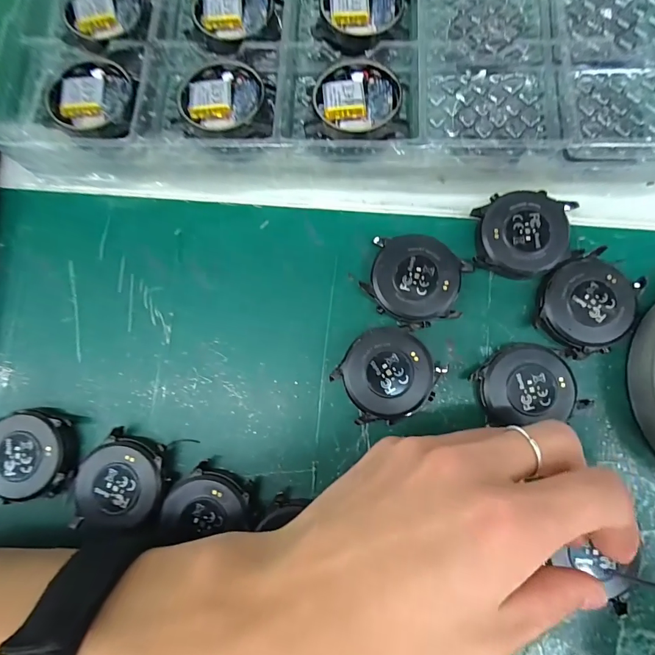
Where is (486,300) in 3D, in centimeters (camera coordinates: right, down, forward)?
(8.4, -1.4, 20.6)

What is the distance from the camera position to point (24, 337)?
213mm

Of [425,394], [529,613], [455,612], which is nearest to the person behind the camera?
[455,612]

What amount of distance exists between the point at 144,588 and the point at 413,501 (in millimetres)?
100

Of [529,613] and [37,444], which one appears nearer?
[529,613]

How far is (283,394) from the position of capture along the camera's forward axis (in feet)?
0.669

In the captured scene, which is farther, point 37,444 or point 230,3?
point 230,3

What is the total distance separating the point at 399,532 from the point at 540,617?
0.069 m

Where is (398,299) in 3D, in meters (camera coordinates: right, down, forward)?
(0.036, -0.014, 0.197)

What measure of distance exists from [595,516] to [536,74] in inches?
8.41

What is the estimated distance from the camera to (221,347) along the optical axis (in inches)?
8.24

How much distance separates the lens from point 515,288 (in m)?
0.206

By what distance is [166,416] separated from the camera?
0.675ft

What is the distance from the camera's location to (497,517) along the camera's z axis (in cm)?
11.3

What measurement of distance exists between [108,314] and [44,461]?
0.079 metres

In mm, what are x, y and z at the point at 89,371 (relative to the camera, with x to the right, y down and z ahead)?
(-129, 24, 211)

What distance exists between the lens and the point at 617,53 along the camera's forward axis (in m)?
0.208

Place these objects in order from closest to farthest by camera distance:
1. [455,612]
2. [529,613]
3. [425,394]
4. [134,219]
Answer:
[455,612] < [529,613] < [425,394] < [134,219]

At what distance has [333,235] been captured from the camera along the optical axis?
0.214 meters

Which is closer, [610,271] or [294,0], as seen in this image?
[610,271]

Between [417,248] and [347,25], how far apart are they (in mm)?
127

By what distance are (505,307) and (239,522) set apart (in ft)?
0.568

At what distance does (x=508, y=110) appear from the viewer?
0.205 metres
